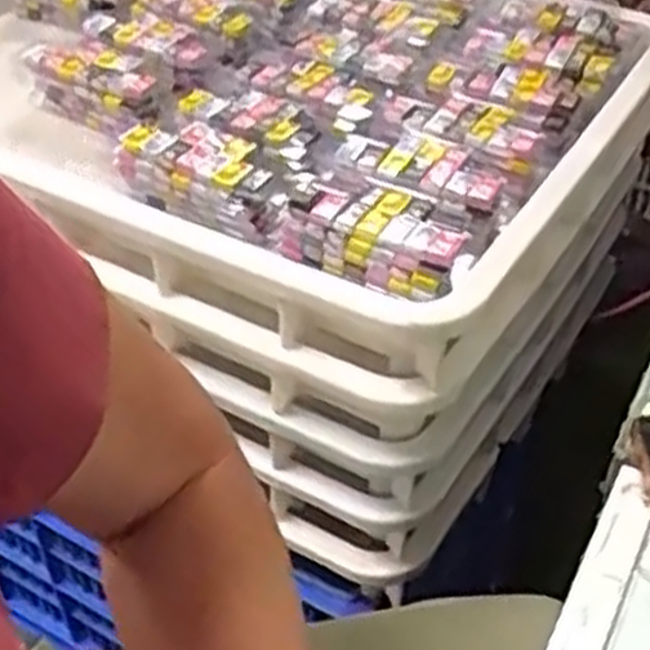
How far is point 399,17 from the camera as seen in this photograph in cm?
85.5

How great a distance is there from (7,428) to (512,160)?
1.590 ft

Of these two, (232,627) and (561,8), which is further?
(561,8)

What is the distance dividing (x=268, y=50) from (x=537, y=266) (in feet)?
0.98

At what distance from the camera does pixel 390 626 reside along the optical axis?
23.32 inches

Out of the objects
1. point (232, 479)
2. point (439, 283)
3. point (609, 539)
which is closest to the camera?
point (232, 479)

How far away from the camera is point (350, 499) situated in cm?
72.2

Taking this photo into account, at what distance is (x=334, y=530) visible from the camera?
0.75 metres

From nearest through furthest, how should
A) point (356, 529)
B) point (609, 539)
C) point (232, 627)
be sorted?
point (232, 627) < point (609, 539) < point (356, 529)

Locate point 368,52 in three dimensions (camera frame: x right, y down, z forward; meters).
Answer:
(0.035, -0.223, 0.819)

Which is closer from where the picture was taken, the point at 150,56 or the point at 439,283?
the point at 439,283

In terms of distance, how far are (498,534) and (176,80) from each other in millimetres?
645

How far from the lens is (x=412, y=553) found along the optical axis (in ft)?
2.45

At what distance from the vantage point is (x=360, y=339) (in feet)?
2.08

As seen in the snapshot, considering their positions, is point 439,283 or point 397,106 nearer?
point 439,283

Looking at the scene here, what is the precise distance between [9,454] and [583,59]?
24.72 inches

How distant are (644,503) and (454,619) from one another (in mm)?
130

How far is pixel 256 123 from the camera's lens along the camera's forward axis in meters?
0.74

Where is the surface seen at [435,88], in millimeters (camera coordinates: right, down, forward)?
(85, -184, 780)

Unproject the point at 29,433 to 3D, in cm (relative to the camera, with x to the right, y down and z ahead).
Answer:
(-9.5, 3.5, 31.7)

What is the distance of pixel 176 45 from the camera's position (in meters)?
0.82

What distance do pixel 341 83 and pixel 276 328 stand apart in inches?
9.23

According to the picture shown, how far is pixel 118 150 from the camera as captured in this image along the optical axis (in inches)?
28.42
